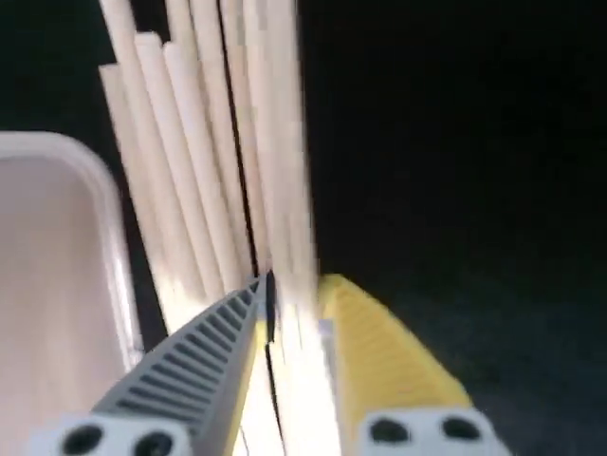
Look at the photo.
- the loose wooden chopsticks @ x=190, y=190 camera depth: 11 centimeters
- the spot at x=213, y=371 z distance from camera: 9 centimeters
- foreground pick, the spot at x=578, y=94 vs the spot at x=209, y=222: the spot at x=578, y=94
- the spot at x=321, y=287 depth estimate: 12 centimeters
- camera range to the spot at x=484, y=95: 10 centimeters
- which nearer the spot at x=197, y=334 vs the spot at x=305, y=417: the spot at x=197, y=334
